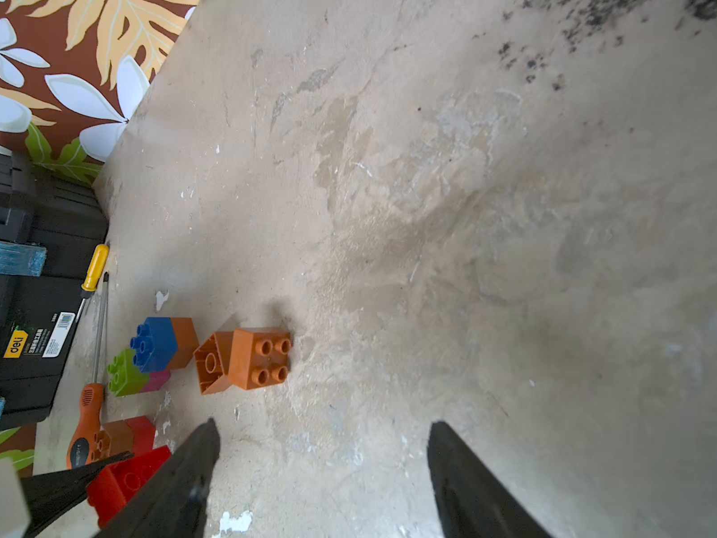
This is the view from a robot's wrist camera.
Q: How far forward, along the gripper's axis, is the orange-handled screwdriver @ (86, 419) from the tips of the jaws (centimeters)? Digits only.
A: 19.3
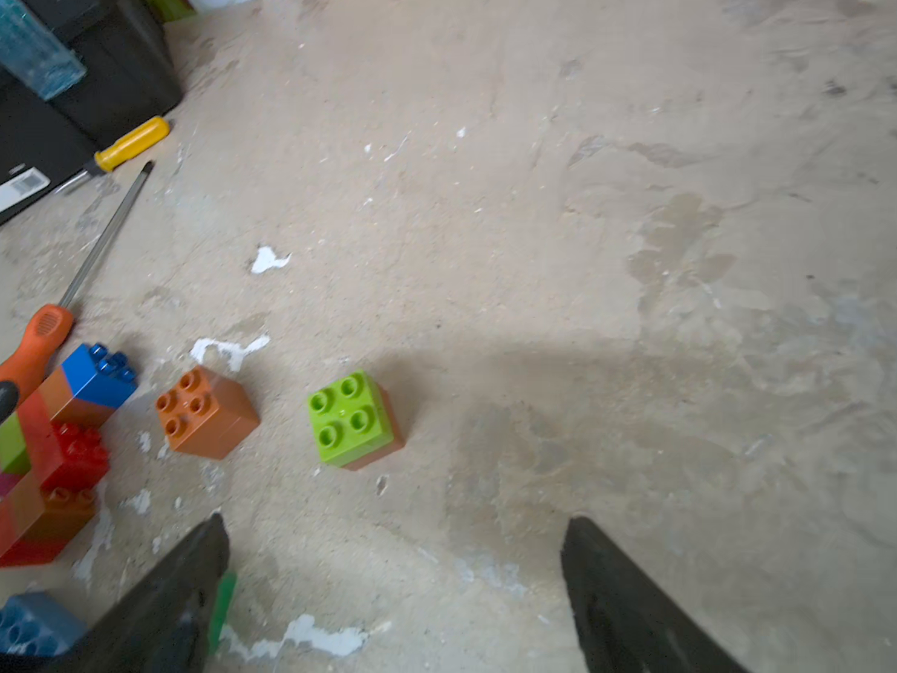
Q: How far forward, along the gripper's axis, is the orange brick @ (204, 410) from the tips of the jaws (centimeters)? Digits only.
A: 10.4
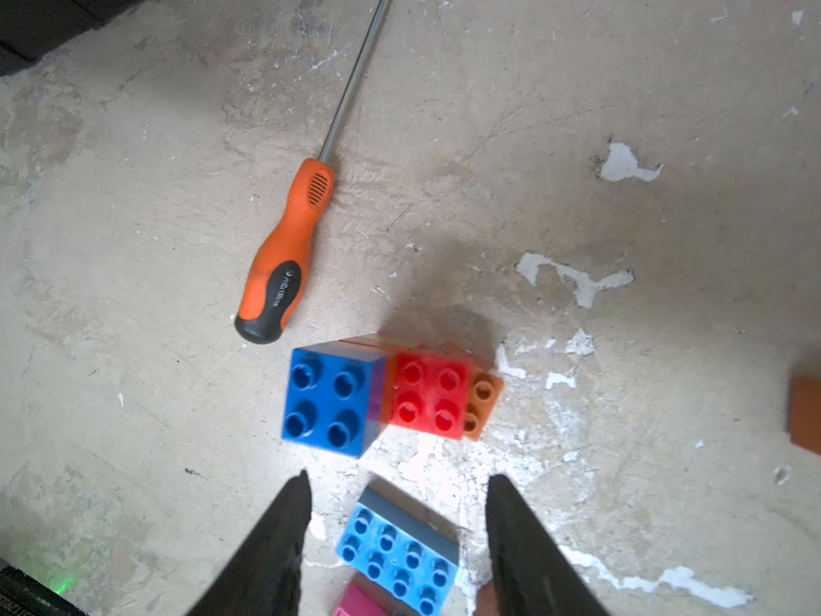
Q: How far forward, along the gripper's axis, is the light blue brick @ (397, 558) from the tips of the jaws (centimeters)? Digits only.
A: 5.8
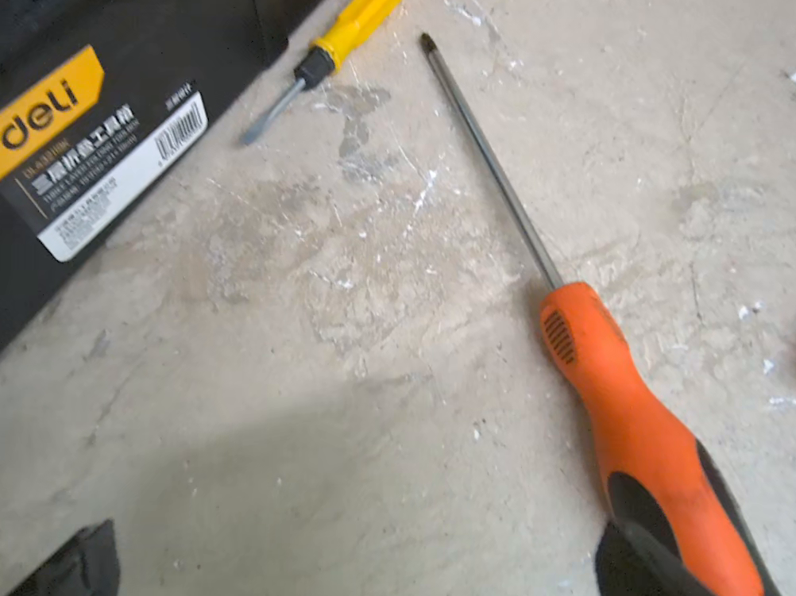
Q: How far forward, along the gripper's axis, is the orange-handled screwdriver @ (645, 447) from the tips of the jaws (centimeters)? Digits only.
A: 5.6
